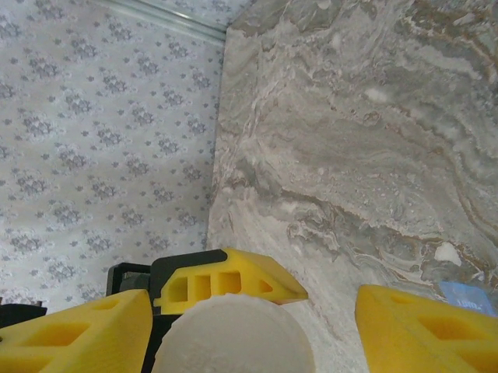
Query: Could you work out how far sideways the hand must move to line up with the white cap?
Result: Left: 0.6 centimeters.
